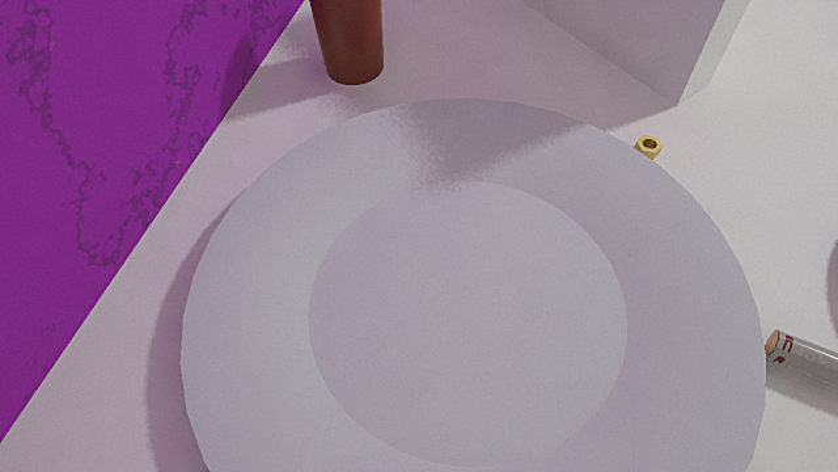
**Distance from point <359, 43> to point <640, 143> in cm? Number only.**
17.9

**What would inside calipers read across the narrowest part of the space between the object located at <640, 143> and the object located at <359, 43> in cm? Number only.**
16.9

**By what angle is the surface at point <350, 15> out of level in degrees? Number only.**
88

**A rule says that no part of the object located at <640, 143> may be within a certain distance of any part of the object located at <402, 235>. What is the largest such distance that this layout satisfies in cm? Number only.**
1.2

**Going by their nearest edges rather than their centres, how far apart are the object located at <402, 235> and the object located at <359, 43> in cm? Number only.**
4.1

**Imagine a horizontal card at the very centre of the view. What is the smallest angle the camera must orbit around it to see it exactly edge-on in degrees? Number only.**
55

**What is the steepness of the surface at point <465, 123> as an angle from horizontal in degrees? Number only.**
7

